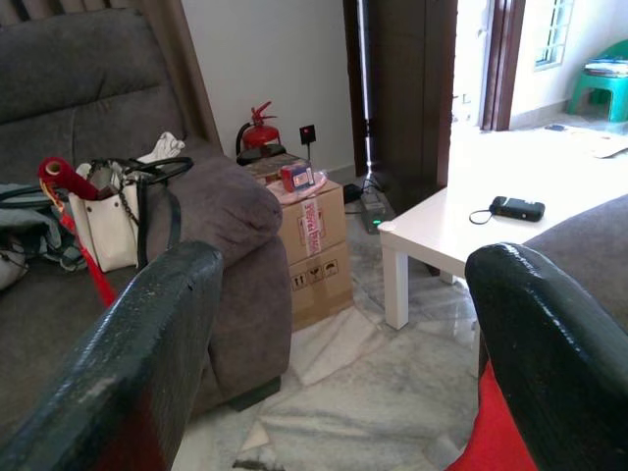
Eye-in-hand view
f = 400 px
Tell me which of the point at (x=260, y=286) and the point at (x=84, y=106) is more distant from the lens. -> the point at (x=84, y=106)
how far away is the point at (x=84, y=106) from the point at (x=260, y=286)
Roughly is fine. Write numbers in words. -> sixty-eight centimetres
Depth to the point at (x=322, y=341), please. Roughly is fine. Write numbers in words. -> one hundred seventeen centimetres
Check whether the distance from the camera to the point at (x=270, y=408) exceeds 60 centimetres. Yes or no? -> yes
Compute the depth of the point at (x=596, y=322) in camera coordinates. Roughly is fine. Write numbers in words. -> seven centimetres
